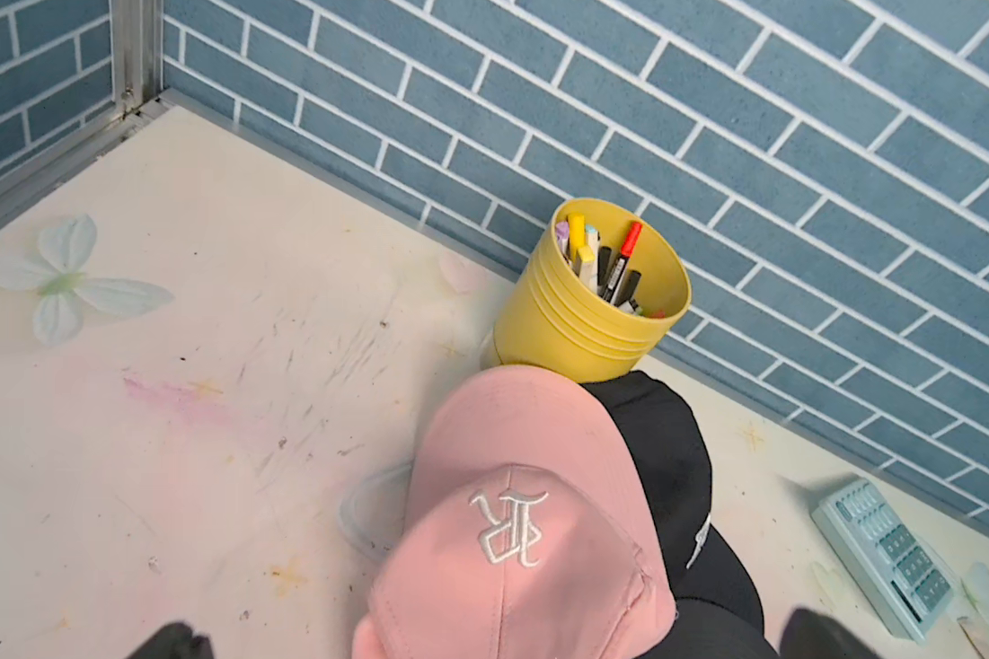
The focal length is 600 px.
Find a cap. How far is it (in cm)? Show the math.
Position in the image: (523, 596)
Endpoints: (390, 554), (654, 645)
Size in the image = sqrt((654 - 390)^2 + (645 - 554)^2) = 279 px
True size: about 14.4 cm
Depth = focal length * true size / size in the image = 600 * 14.4 / 279 = 31.0 cm
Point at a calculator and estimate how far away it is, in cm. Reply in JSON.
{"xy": [900, 574], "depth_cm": 55.2}
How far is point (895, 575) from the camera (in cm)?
54.6
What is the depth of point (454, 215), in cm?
61.2
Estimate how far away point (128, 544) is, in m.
0.348
